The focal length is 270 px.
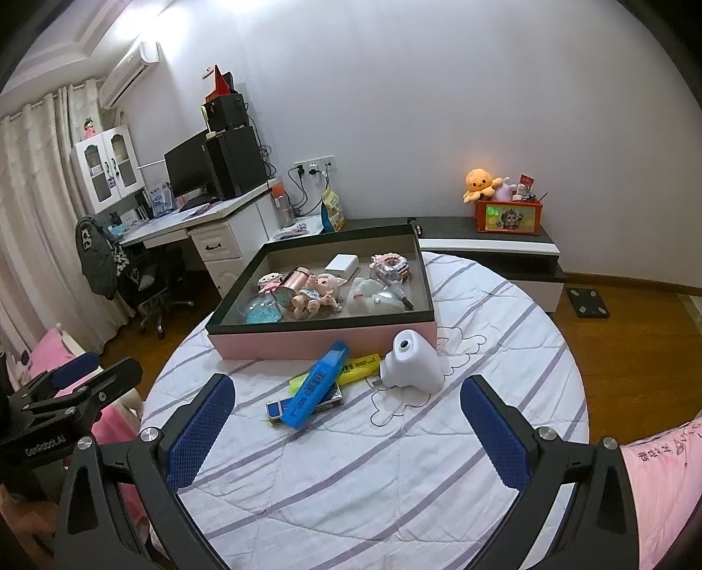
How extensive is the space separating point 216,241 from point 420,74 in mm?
1317

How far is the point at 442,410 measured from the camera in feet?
0.747

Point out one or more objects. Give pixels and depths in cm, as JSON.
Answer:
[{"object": "blue highlighter", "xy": [315, 385], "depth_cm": 25.6}, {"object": "red toy box", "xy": [509, 217], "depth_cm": 104.1}, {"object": "white plug-like gadget", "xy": [413, 362], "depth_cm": 23.4}, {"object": "yellow highlighter", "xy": [360, 364], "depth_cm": 28.6}, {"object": "pink box", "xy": [307, 342], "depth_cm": 30.1}, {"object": "dark blue flat case", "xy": [274, 410], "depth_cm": 25.4}]

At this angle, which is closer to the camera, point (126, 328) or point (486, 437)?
point (486, 437)

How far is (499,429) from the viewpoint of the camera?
0.072 m

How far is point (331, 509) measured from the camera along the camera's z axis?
0.172 m

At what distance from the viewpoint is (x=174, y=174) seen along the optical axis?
4.841ft

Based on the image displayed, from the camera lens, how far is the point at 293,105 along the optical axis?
1.186m

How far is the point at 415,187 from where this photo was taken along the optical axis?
1316 mm

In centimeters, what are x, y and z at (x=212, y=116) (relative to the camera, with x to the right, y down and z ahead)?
(-69.5, -96.0, 104.3)

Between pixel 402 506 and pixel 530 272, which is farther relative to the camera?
pixel 530 272

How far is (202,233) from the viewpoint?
47.66 inches

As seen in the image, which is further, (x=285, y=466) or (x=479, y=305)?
(x=479, y=305)

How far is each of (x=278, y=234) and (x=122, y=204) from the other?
1.808 metres

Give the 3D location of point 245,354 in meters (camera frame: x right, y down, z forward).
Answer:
(-0.131, 0.070, 0.332)

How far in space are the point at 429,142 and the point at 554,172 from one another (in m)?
0.704

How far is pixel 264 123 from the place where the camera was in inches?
50.85

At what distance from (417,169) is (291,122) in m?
0.741
